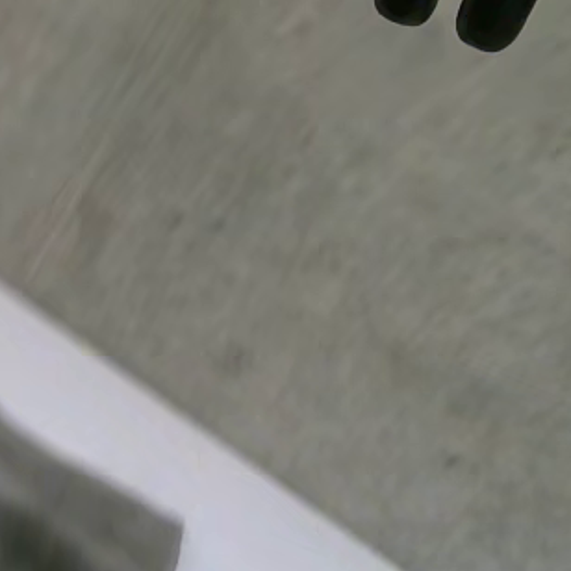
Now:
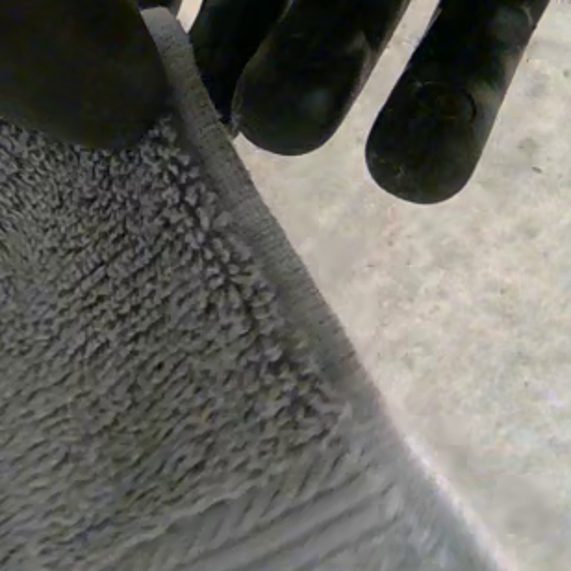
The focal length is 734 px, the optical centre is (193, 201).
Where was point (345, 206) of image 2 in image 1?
[254, 114]
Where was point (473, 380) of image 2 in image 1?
[401, 273]
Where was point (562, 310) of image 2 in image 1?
[479, 190]
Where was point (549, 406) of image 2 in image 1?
[476, 287]
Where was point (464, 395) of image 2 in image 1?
[393, 290]
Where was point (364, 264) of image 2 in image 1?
[279, 171]
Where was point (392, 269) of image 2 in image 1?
[309, 172]
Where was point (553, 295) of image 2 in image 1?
[469, 176]
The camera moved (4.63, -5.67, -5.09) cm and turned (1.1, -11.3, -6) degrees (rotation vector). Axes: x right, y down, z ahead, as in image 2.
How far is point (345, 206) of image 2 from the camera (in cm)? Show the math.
In image 1: (254, 114)
Lens distortion: small
Without the rotation = (254, 114) rotated by (-1.1, 11.3, 6) degrees = (412, 140)
Parallax in x = 412 - 345 = 67 px
Pixels from centre = 412 - 193 = 219 px
Depth = (focal length · move right - pixels from centre · move ahead) / parallax = (734 · 4.63 - 219 · (-5.09)) / 67 = (3398.42 - (-1114.71)) / 67 = 4513.13 / 67 = 67.4 cm
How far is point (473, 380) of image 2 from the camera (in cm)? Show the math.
In image 1: (401, 273)
Lens distortion: small
Without the rotation = (401, 273) rotated by (-1.1, 11.3, 6) degrees = (559, 325)
Parallax in x = 559 - 473 = 86 px
Pixels from centre = 559 - 193 = 366 px
Depth = (focal length · move right - pixels from centre · move ahead) / parallax = (734 · 4.63 - 366 · (-5.09)) / 86 = (3398.42 - (-1862.94)) / 86 = 5261.36 / 86 = 61.2 cm
